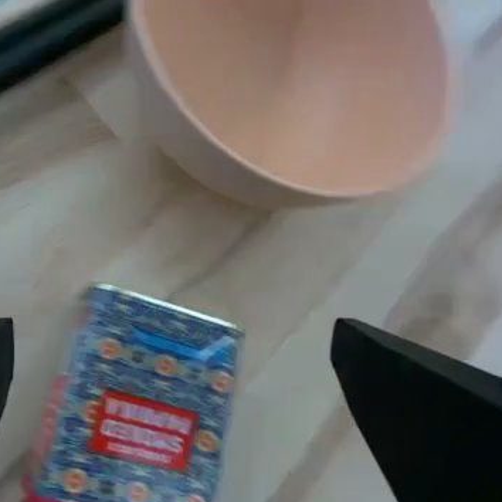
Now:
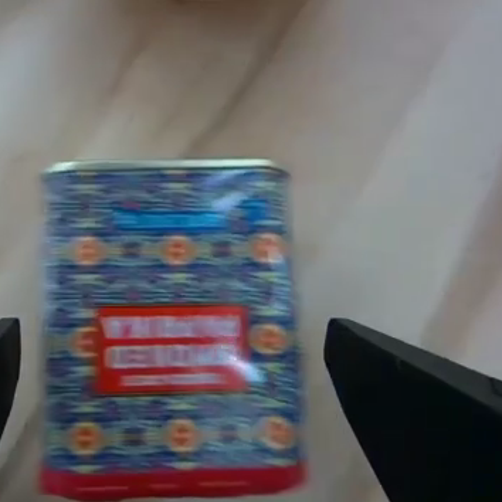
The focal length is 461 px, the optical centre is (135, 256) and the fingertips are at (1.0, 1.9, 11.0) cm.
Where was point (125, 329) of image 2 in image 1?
[119, 409]
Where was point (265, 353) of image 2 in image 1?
[201, 450]
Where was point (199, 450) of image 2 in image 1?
out of view
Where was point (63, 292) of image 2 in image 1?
[86, 373]
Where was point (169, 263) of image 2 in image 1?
[159, 372]
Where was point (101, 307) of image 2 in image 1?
[108, 389]
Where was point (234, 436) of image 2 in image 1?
out of view
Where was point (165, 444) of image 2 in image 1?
[125, 497]
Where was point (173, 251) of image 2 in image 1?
[164, 365]
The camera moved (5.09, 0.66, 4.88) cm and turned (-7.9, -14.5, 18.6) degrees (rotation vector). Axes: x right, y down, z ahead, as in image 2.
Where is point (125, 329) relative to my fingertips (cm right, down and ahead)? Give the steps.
In image 1: (119, 409)
Lens distortion: small
Without the rotation = (119, 409) rotated by (7.9, 14.5, -18.6) degrees = (274, 324)
Disparity in x = 274 - 125 = 149 px
Pixels from centre = 274 - 135 = 139 px
Depth = (focal length * move right - pixels from centre * move ahead) / disparity = (461 * 5.09 - 139 * 4.88) / 149 = (2346.49 - 678.32) / 149 = 1668.17 / 149 = 11.2 cm
Right of the camera = (x - centre x) * depth / focal length = (125 - 135) * 11.2 / 461 = -0.2 cm
Down from the camera = (y - centre y) * depth / focal length = (329 - 256) * 11.2 / 461 = 1.8 cm
From the fingertips = (right, down, depth) - fingertips = (-0.2, 1.8, 11.2) - (1.0, 1.9, 11.0) = (-1.2, -0.1, 0.2) cm
Would closing now pinch that exact spot? yes
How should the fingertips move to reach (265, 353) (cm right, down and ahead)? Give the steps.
In image 1: (201, 450)
Lens distortion: small
Without the rotation = (201, 450) rotated by (7.9, 14.5, -18.6) degrees = (372, 342)
Disparity in x = 372 - 265 = 107 px
Pixels from centre = 372 - 135 = 237 px
Depth = (focal length * move right - pixels from centre * move ahead) / disparity = (461 * 5.09 - 237 * 4.88) / 107 = (2346.49 - 1156.56) / 107 = 1189.93 / 107 = 11.1 cm
Right of the camera = (x - centre x) * depth / focal length = (265 - 135) * 11.1 / 461 = 3.1 cm
Down from the camera = (y - centre y) * depth / focal length = (353 - 256) * 11.1 / 461 = 2.3 cm
From the fingertips = (right, down, depth) - fingertips = (3.1, 2.3, 11.1) - (1.0, 1.9, 11.0) = (2.1, 0.4, 0.1) cm
Would closing now pinch that exact spot? maybe
